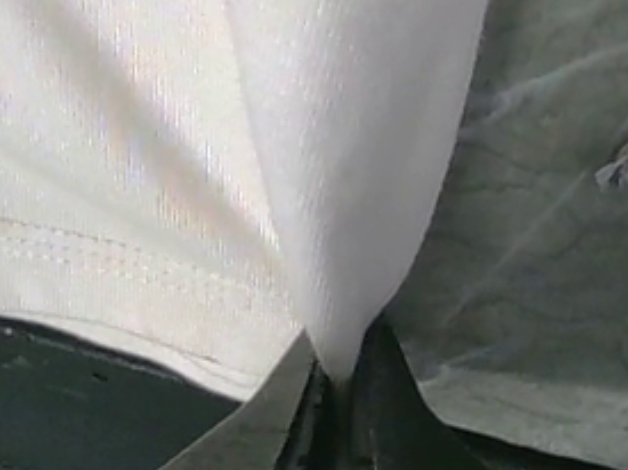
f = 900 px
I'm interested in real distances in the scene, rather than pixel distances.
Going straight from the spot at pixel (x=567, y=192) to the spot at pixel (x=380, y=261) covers 2.7 cm.
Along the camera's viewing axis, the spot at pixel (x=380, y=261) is 12.4 cm out.
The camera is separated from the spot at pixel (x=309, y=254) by 12.0 cm.
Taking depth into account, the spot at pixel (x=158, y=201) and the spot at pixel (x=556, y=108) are 6.2 cm apart.
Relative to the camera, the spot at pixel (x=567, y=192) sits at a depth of 11.3 cm.
